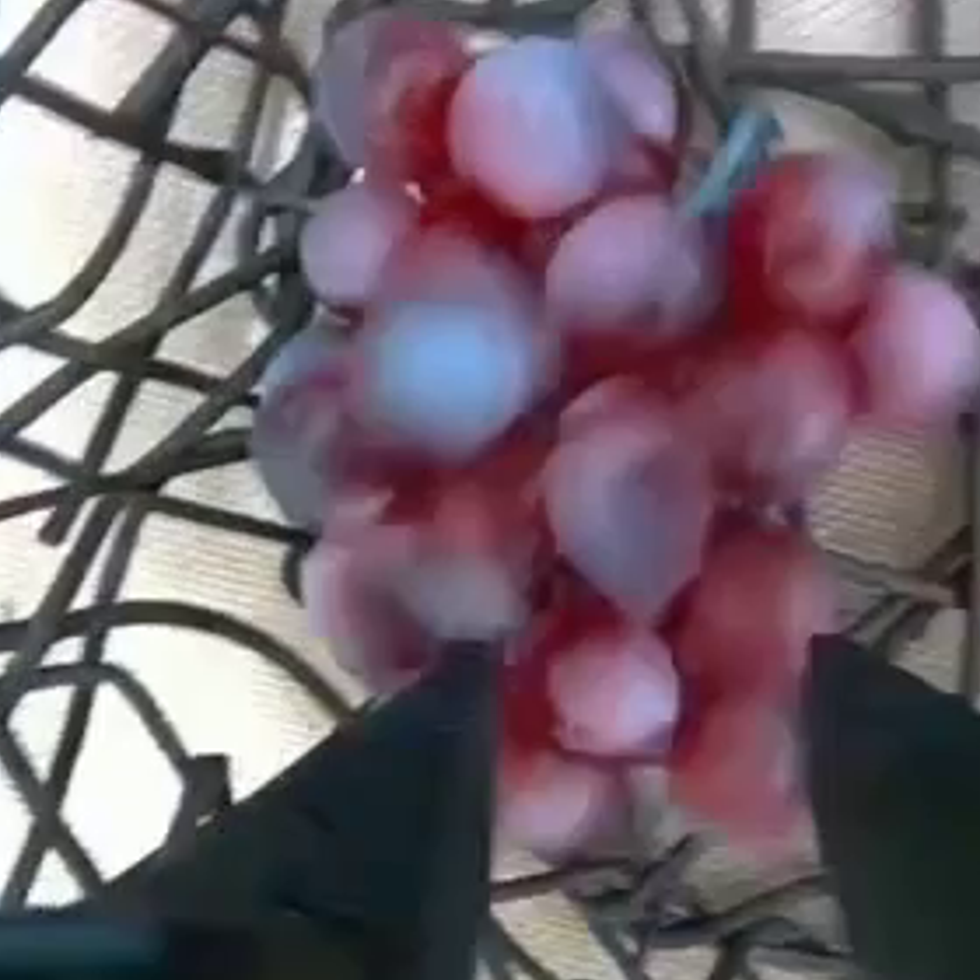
From the viewpoint of this photo, the pink fruit seen at (526, 117) is 11.9 cm away.
The real-world width of the pink fruit seen at (526, 117) is close to 1.8 cm.
